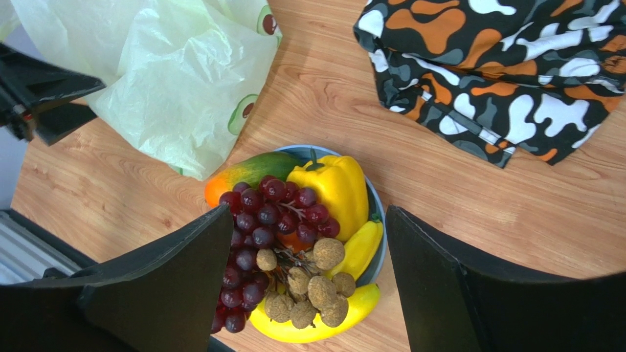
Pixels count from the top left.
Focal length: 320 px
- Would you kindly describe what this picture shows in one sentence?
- Dark gripper fingers reach towards a bowl piled with fruit and vegetables on a wooden surface, with a pale plastic bag and a camouflage-patterned cloth item nearby.
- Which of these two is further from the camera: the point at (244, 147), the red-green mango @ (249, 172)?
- the point at (244, 147)
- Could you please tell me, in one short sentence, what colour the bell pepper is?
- The bell pepper is yellow.
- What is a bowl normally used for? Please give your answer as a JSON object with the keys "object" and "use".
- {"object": "bowl", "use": "holding or serving food"}
